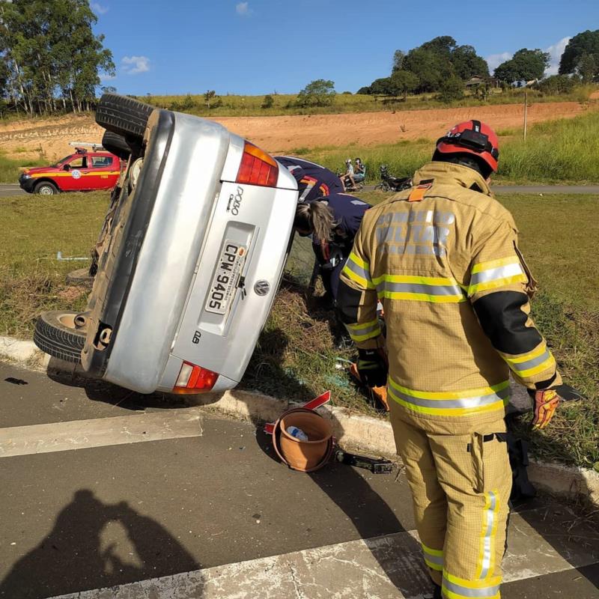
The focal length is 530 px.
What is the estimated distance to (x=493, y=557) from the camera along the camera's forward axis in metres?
2.07

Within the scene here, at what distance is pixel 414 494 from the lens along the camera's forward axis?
231 centimetres

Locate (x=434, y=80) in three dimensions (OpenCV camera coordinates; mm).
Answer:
(19651, -31844, 77250)

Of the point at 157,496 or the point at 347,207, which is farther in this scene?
the point at 347,207

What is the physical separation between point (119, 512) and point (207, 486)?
0.51 m

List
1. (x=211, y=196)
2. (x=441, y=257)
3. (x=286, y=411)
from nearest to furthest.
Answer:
(x=441, y=257), (x=211, y=196), (x=286, y=411)

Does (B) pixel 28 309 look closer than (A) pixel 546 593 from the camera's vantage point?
No

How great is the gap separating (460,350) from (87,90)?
226ft

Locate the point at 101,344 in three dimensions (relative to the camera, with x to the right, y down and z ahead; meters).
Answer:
(-1.09, 0.25, 2.92)

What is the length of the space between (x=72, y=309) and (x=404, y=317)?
4.16 metres

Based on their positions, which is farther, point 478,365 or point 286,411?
point 286,411

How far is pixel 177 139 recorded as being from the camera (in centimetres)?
281

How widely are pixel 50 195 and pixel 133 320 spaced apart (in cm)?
1504

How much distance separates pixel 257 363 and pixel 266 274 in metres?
1.43

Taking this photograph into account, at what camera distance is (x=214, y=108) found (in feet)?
224

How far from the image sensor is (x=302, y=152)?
4169cm

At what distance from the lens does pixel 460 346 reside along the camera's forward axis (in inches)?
80.1

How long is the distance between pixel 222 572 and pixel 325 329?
261cm

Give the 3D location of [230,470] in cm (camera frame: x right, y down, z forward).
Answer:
(-43, 106, 330)

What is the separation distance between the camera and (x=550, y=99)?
51.7m

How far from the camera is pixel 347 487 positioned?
318cm

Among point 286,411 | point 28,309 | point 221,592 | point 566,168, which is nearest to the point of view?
point 221,592

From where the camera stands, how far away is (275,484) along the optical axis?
10.5 feet
